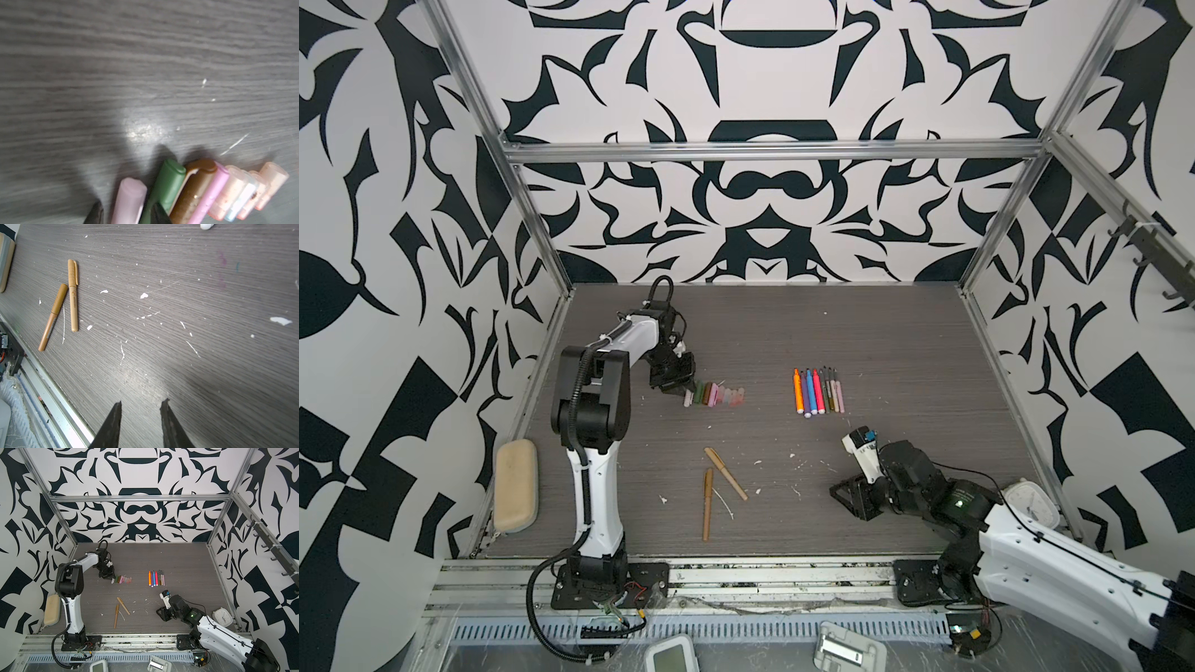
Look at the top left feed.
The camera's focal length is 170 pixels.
How far are you from the pale pink cap at (126,216)? Measure from the fingertips. Reply in plain English.
Measured from the fingertips, the pale pink cap at (126,216) is 0.1 inches away.
The green cap at (162,190) - right of the hand or not? Answer yes or no.
yes
Camera-to-green cap at (162,190) range? Reply in plain English.
Measured from the camera, the green cap at (162,190) is 3.6 inches away.
